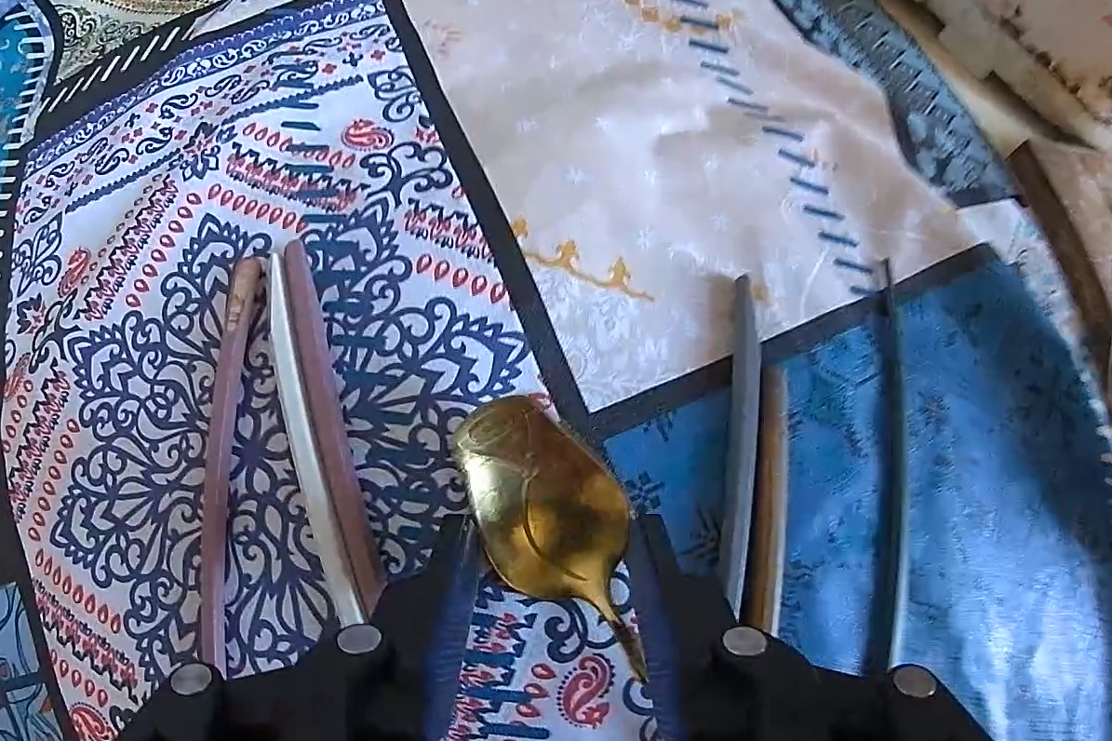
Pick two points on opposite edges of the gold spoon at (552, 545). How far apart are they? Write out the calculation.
Real span ~ 3.0 cm
Edge pixels: (492, 566), (629, 519)
Apparent span = sqrt((629 - 492)**2 + (566 - 519)**2) = 145 px
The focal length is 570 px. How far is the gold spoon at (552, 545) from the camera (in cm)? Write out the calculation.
Distance from the camera = focal length * real span / apparent span = 570 * 3.0 / 145 = 11.8 cm
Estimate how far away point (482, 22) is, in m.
0.177
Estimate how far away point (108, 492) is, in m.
0.119
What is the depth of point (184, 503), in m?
0.122
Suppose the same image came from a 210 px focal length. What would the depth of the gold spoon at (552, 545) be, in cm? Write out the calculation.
Distance from the camera = focal length * real span / apparent span = 210 * 3.0 / 145 = 4.3 cm
